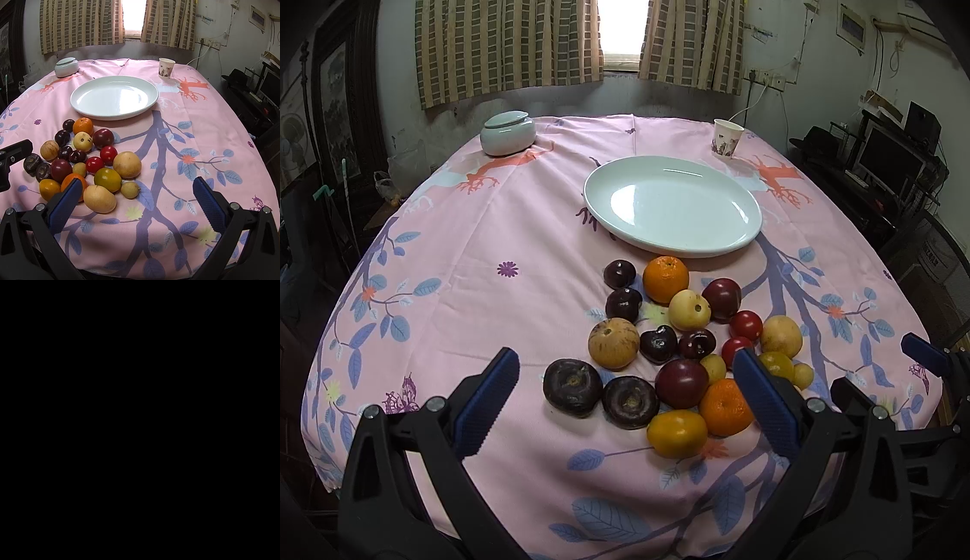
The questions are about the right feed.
[request] I'd like to know which is nearer the camera: the lidded pale ceramic jar at pixel 508,132 or the small orange mandarin at pixel 724,407.
[reply] small orange mandarin
[request] camera to the pink leaf-printed tablecloth at pixel 474,268 distance pls
Use cm. Digits only.
[reply] 28.2
[request] Compared to the yellow-orange round fruit at pixel 677,433, how much farther from the lens is point 701,298 (cm)? Digits only.
[reply] 8.0
[request] Let me know the depth of the empty white oval plate at pixel 673,205. Use cm. Digits only.
[reply] 38.3
